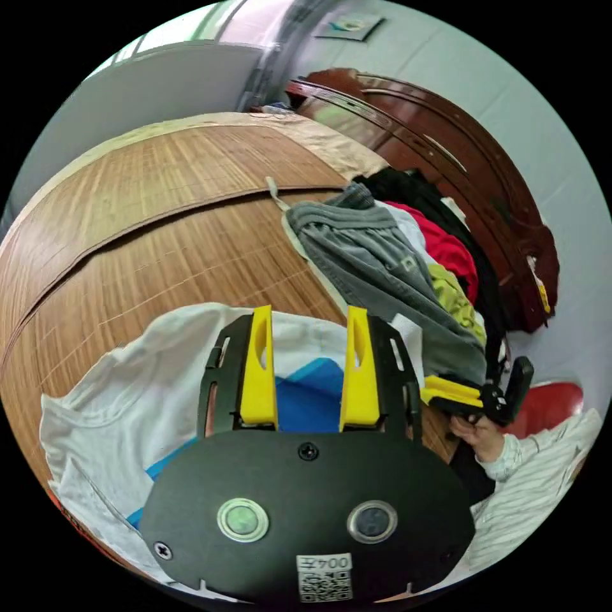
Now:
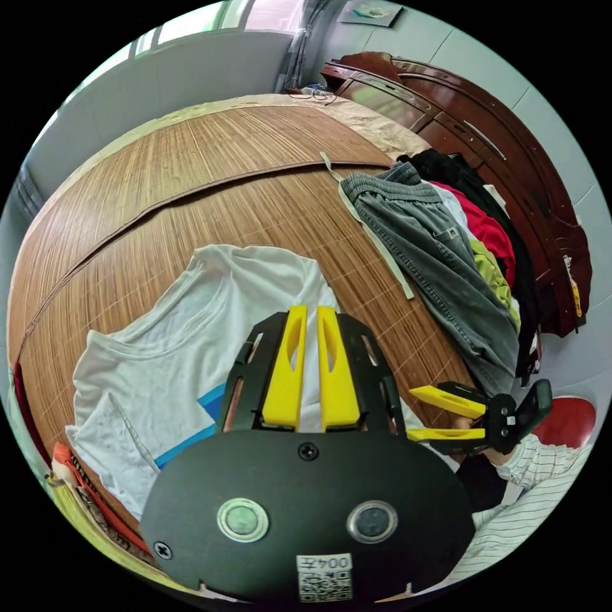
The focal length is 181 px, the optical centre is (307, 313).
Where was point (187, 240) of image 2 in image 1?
[114, 294]
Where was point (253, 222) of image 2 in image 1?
[182, 269]
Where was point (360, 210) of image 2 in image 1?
[305, 244]
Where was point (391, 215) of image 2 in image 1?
[338, 249]
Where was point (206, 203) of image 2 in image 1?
[136, 246]
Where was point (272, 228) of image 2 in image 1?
[202, 275]
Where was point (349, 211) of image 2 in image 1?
[293, 245]
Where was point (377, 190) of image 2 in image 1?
[324, 220]
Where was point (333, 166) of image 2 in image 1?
[279, 192]
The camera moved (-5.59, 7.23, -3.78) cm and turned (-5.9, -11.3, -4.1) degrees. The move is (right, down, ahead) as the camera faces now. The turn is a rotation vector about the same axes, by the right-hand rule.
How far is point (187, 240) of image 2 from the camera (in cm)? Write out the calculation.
In image 1: (114, 294)
Lens distortion: too large to triangulate
Depth ~ 33.0 cm
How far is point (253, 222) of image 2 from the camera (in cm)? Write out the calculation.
In image 1: (182, 269)
Lens distortion: too large to triangulate
Depth ~ 37.7 cm
